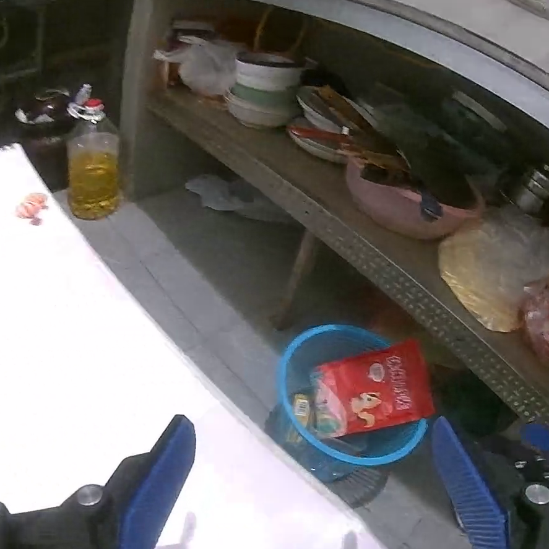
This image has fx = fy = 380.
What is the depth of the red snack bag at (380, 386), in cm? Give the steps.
Actual size ≈ 20.4 cm
Edge pixels: (315, 402), (427, 376)
Apparent size = sqrt((427 - 315)^2 + (402 - 376)^2) = 115 px
Depth = focal length * actual size / apparent size = 380 * 20.4 / 115 = 67.4 cm
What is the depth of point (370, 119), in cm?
72.0
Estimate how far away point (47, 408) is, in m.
0.179
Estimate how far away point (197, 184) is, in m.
1.146
